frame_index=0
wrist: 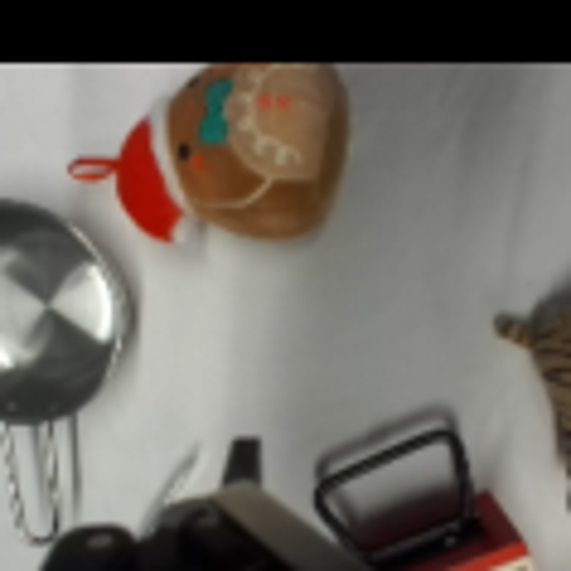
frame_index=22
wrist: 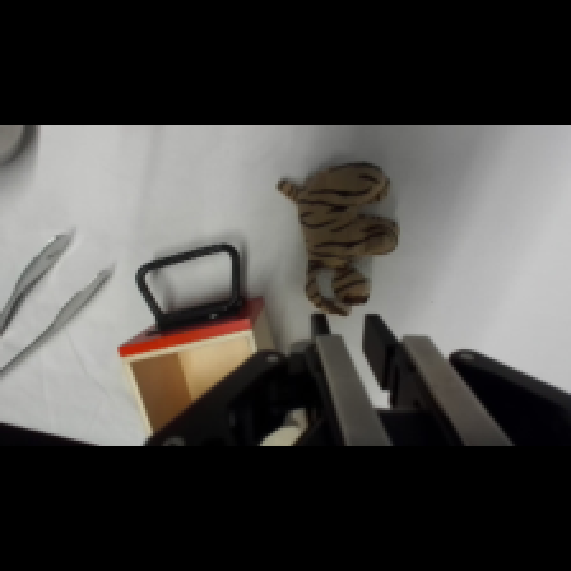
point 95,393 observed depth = 14.6 inches
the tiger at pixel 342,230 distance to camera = 9.9 inches
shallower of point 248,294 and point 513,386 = point 513,386
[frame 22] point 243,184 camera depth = 11.9 inches
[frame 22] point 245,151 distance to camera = 11.6 inches
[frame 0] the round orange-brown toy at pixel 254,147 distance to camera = 11.9 inches
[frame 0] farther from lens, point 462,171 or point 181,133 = point 462,171
